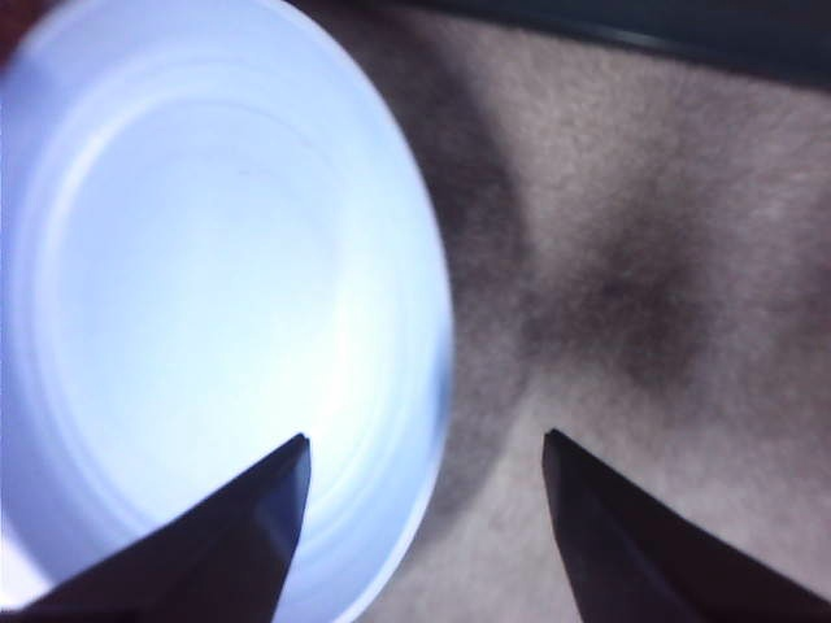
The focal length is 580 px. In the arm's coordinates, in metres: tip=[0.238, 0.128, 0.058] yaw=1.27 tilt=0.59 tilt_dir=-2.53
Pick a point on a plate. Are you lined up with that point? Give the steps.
Plate: at (196, 299)
Spot straight below the gripper: (493, 418)
Error right in the image ≈ -0.101 m
Error up in the image ≈ 0.031 m
Image right, in the arm's axes = (cos(yaw), sin(yaw)) = (cos(1.27), sin(1.27)) = (0.296, 0.955)
Image up, in the arm's axes = (-sin(yaw), cos(yaw)) = (-0.955, 0.296)
Move = error right × image right + error up × image up = -0.101 × (0.296, 0.955) + 0.031 × (-0.955, 0.296) = (-0.060, -0.087) m
Target = tip + move = (0.238, 0.128) + (-0.060, -0.087) = (0.178, 0.041) m
Distance to move = √((-0.060)² + (-0.087)²) = 0.106 m
Lined up (within 0.02 m)? 0.106 ≥ 0.02, so no
